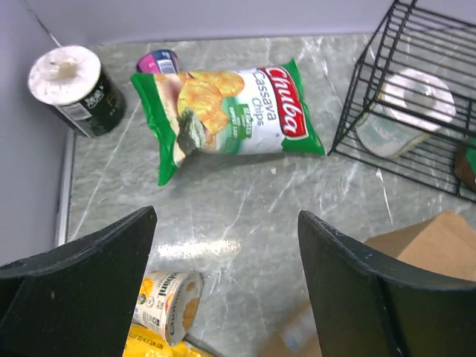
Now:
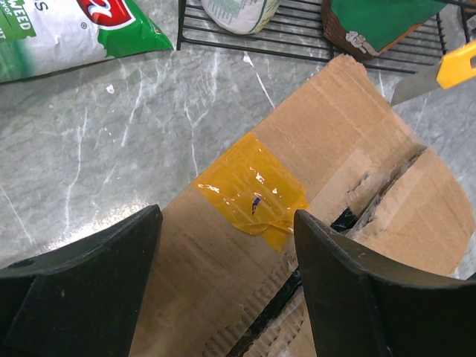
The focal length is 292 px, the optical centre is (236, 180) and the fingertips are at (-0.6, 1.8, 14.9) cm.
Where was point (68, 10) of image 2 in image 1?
[273, 127]
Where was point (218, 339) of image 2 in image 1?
out of view
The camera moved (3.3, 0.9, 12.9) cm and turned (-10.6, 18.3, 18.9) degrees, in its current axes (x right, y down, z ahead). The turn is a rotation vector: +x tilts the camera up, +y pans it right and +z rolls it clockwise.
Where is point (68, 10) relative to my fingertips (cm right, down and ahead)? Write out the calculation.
In image 1: (273, 127)
Lens distortion: small
Without the rotation = (273, 127) rotated by (10.6, -18.3, -18.9) degrees = (149, 73)
Parallax in x = 149 − 68 = 81 px
Pixels from centre = 149 − 236 = -87 px
Depth = (focal length × move right − pixels from centre × move ahead) ÷ parallax = (292 × 3.3 − (-87) × 12.9) ÷ 81 = (963.6 − (-1122.3)) ÷ 81 = 2085.9 ÷ 81 = 25.8 cm
Right of the camera ≈ -15.2 cm
Down from the camera ≈ -15.2 cm
Offset = (right, down, depth) − fingertips = (-15.2, -15.2, 25.8) − (-0.6, 1.8, 14.9) = (-14.6, -17.0, 10.9) cm
Between the fingers? no
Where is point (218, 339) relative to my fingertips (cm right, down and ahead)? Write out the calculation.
In image 1: out of view, so can't triangulate
Estimated depth ≈ 14.9 cm
Right of the camera = (x − centre x) × depth ÷ focal length = (218 − 236) × 14.9 ÷ 292 = -0.9 cm
Down from the camera = (y − centre y) × depth ÷ focal length = (339 − 180) × 14.9 ÷ 292 = 8.1 cm
Offset = (right, down, depth) − fingertips = (-0.9, 8.1, 14.9) − (-0.6, 1.8, 14.9) = (-0.3, 6.3, 0.0) cm
Between the fingers? no
